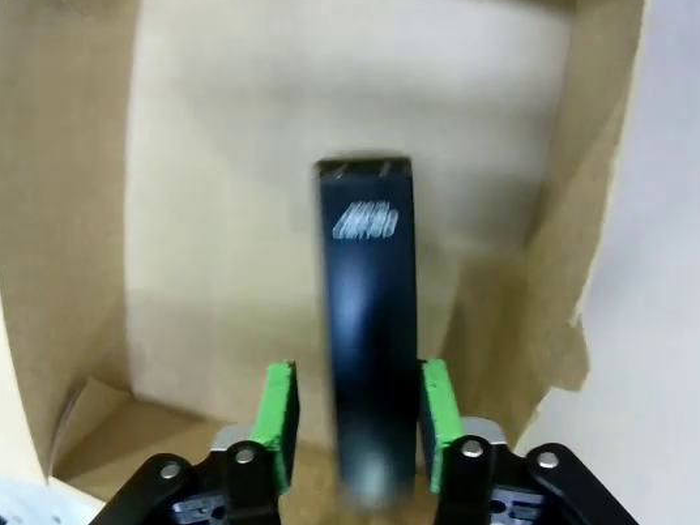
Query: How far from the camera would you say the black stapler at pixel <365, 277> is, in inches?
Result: approx. 5.8 in
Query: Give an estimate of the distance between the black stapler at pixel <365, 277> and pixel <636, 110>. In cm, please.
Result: approx. 13.3 cm
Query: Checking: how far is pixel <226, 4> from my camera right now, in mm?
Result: approx. 174 mm
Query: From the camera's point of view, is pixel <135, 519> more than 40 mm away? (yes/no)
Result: yes
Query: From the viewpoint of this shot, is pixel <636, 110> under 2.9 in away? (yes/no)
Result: no
